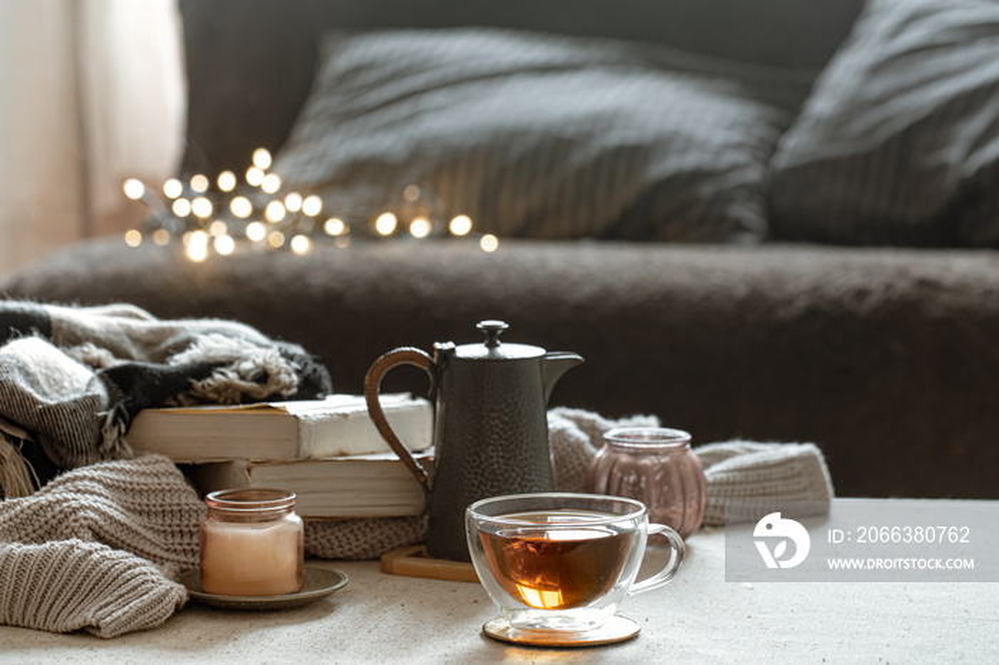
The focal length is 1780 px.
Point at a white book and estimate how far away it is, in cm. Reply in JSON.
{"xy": [280, 430], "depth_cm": 132.8}
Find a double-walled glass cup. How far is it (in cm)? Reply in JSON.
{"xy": [563, 555], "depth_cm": 115.0}
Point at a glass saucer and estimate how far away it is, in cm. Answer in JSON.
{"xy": [300, 597], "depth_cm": 122.4}
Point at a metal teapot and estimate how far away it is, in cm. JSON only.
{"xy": [478, 427], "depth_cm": 132.8}
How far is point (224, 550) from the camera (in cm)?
122.3
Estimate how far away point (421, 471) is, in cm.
136.2
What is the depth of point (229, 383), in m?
1.371
